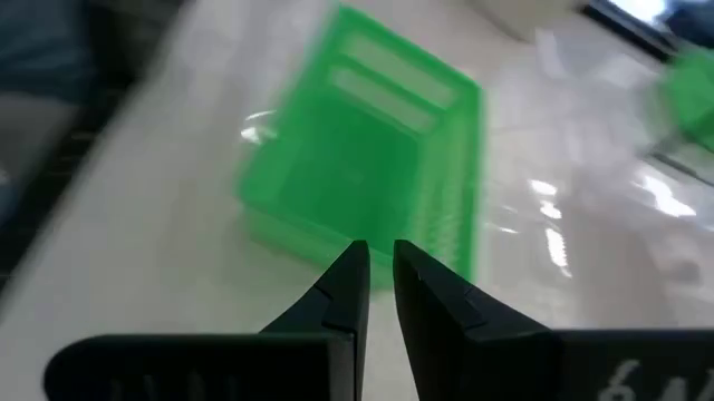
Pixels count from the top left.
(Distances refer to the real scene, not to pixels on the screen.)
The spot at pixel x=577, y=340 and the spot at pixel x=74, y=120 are 23.2 cm apart.
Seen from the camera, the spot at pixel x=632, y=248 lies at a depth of 33.8 cm.
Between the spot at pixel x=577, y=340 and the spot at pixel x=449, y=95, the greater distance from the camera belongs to the spot at pixel x=449, y=95.
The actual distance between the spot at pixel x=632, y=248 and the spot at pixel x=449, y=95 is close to 24.4 cm.
